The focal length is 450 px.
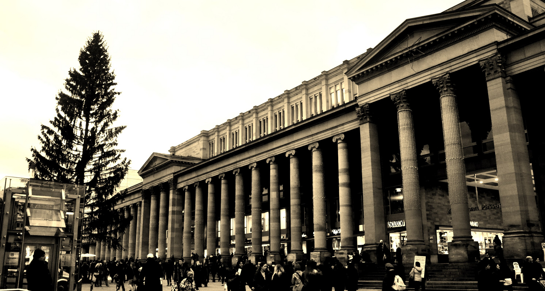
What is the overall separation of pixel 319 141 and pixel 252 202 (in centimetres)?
1111

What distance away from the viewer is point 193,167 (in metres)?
56.2

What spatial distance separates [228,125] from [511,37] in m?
38.3

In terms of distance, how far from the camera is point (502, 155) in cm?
2441

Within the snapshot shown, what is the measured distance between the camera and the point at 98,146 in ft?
120

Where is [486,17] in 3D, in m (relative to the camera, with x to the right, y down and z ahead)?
(12.05, -7.18, 25.31)

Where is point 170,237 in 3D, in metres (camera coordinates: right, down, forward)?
(-13.24, 11.88, 58.09)

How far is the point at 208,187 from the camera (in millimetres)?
54000

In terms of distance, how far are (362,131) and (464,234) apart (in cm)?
1088

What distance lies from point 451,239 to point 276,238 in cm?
1547

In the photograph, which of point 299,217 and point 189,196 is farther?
point 189,196

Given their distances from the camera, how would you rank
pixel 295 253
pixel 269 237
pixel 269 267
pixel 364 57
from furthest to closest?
pixel 269 237
pixel 295 253
pixel 364 57
pixel 269 267

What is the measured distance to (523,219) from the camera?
23219 mm

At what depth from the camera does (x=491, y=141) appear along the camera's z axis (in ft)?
100

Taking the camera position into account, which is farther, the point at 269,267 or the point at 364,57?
the point at 364,57

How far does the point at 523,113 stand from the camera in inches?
1191

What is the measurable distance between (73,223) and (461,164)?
2099 centimetres

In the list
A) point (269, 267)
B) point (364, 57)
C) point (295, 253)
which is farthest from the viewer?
point (295, 253)

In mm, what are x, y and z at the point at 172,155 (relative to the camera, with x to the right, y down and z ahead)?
(-13409, 1310, 59938)

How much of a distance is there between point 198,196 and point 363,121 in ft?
93.7

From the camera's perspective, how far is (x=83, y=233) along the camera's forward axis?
36.7 meters

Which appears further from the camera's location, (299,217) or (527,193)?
(299,217)

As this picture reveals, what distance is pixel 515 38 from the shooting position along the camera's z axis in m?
24.6
